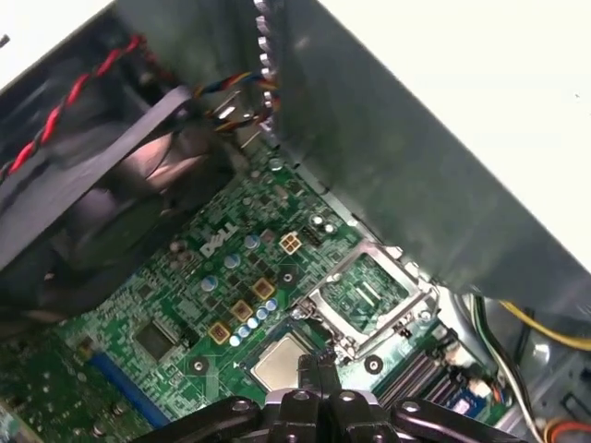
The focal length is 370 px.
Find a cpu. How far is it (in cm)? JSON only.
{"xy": [279, 363], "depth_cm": 21.5}
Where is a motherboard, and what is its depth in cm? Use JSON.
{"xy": [176, 305], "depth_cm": 22.1}
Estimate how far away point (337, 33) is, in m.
0.095
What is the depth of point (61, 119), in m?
0.080
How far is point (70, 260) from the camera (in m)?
0.116
